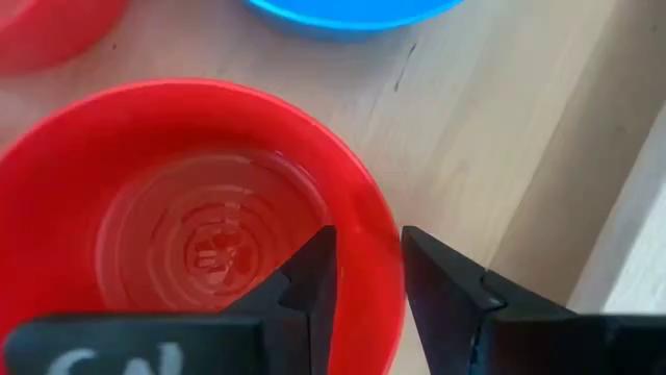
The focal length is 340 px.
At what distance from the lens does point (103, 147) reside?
10.8cm

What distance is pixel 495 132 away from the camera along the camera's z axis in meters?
0.157

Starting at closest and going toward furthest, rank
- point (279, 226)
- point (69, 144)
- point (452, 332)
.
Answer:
1. point (452, 332)
2. point (69, 144)
3. point (279, 226)

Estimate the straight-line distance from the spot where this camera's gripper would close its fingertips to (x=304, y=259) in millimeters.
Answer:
37

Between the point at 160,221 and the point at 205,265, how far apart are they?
0.025 metres

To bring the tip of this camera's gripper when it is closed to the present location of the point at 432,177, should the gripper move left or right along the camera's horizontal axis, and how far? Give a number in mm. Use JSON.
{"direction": "right", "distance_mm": 35}

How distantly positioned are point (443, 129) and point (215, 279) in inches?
4.70

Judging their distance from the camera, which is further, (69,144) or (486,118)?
(486,118)

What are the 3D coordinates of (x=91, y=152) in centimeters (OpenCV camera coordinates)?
(-7.7, -1.0, 10.7)

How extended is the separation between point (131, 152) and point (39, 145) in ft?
0.087

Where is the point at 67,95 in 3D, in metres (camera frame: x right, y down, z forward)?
(-0.102, -0.034, 0.129)

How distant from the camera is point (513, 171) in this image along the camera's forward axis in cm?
15.7

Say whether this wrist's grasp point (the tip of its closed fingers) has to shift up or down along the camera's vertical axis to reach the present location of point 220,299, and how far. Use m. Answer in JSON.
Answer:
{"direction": "down", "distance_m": 0.028}

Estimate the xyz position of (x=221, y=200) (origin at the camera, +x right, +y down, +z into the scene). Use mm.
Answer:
(-44, 6, 136)

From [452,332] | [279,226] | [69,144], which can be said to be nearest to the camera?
[452,332]

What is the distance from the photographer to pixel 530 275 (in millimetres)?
145

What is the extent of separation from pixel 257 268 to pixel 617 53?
18.4cm

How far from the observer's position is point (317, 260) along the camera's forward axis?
0.251 ft

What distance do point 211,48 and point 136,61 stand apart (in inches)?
1.15

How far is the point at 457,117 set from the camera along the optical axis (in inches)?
6.19

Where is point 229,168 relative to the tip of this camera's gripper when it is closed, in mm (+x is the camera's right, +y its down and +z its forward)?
(-51, -25, 25)

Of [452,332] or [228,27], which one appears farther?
[228,27]

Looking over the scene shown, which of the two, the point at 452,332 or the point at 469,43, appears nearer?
the point at 452,332

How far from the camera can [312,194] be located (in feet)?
0.449

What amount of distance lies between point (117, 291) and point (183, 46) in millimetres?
100

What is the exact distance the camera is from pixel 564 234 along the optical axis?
14.6cm

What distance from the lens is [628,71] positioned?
0.492 ft
